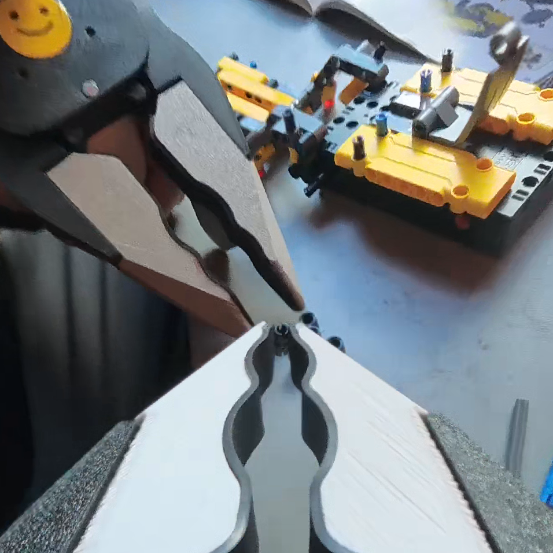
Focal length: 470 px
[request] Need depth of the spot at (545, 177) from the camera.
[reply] It's about 19.4 centimeters away.
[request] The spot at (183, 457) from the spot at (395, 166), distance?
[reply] The distance is about 16.2 centimeters.
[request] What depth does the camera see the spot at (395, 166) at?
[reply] Estimated at 20.7 centimeters.
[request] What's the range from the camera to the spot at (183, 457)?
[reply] It's about 8.1 centimeters away.
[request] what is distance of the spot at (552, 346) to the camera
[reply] That's 17.2 centimeters.
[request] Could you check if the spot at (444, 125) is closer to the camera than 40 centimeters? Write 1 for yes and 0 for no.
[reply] 1
